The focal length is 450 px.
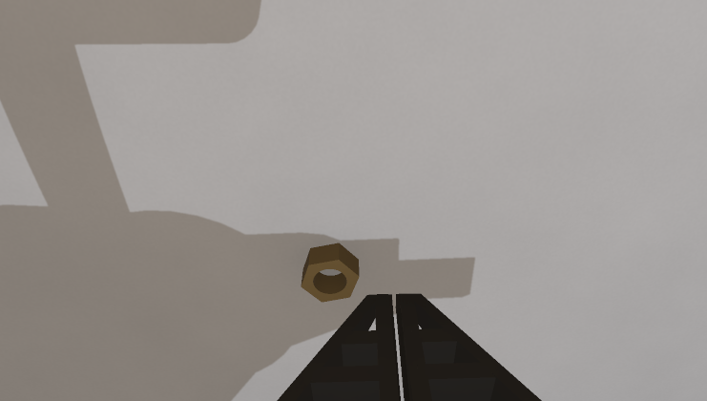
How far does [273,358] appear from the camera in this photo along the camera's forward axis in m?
0.136

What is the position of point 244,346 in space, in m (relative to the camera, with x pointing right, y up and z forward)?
(-0.032, -0.043, 0.132)

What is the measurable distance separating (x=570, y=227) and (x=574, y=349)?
0.165ft

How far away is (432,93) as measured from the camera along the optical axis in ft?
0.300

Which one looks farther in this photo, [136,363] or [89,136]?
[136,363]

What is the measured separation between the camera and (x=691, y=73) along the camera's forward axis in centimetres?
9.0

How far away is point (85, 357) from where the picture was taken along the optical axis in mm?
134

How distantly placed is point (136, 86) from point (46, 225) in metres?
0.045

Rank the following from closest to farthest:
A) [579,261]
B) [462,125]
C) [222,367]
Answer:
[462,125] → [579,261] → [222,367]

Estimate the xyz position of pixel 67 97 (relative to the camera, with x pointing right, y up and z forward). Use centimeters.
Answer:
(-5.7, 2.0, 9.1)

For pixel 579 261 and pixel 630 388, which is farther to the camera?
pixel 630 388

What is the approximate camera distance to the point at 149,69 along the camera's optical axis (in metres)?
0.088

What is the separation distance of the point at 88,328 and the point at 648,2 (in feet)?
0.510

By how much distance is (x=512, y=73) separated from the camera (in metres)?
0.089

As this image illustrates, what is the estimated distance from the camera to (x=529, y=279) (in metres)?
0.120

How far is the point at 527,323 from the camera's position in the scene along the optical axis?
130 millimetres

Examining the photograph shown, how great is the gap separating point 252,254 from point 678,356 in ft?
0.458
